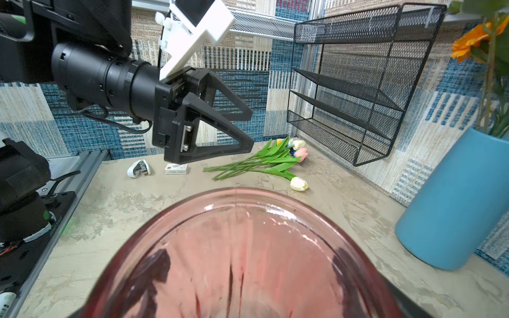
Horizontally in the photo, is the path from the white tulip at x=297, y=183 to the blue vase at x=458, y=206 to the right or to the left?
right

Imagine the robot picked up the blue vase at x=458, y=206 and placed it at the white tulip at x=297, y=183. Would it have moved the object closer to the camera or farther from the camera?
farther

